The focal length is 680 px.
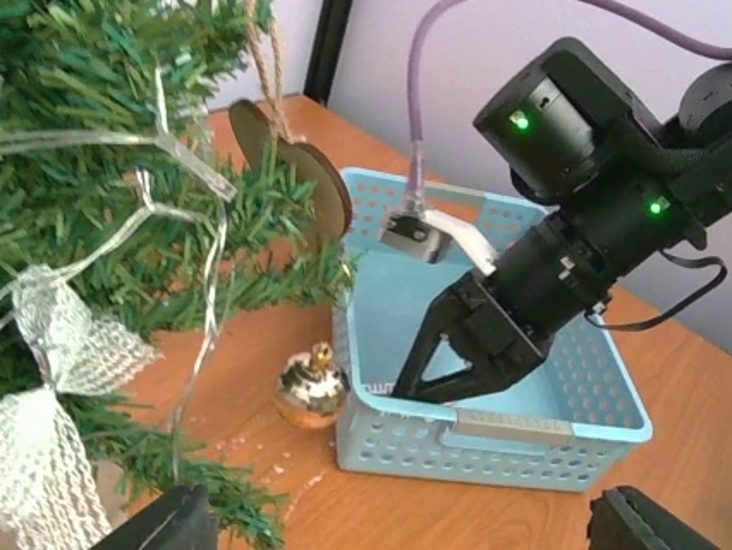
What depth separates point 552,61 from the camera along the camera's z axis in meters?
0.338

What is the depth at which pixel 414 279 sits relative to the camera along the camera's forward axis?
2.154 ft

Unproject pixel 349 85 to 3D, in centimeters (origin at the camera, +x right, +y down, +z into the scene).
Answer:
(-2.3, -27.6, 98.4)

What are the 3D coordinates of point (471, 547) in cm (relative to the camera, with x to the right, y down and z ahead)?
(6.9, 17.8, 43.5)

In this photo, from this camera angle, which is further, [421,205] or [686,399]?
[686,399]

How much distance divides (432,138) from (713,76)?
59.2 centimetres

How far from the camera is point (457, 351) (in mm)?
395

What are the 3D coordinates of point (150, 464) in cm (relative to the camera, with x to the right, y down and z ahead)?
(-7.9, 6.9, 24.8)

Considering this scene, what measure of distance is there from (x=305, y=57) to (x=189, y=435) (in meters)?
0.660

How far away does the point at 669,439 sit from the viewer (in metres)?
0.567

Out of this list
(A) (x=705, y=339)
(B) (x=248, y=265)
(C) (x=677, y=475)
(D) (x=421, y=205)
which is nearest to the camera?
(B) (x=248, y=265)

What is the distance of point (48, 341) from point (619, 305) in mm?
625

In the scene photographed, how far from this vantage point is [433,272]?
674 millimetres

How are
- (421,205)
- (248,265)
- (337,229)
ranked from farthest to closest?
(421,205) → (248,265) → (337,229)

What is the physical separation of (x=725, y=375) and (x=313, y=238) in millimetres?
558

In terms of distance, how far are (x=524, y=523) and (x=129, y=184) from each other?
355 mm

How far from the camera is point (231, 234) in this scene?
0.810 ft

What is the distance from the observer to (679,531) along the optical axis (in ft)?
0.246

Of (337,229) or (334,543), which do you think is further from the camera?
(334,543)

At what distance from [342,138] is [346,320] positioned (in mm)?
457

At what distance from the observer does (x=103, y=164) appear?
0.203 m

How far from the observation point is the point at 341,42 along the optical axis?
0.964 meters

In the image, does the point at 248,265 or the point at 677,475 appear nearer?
the point at 248,265
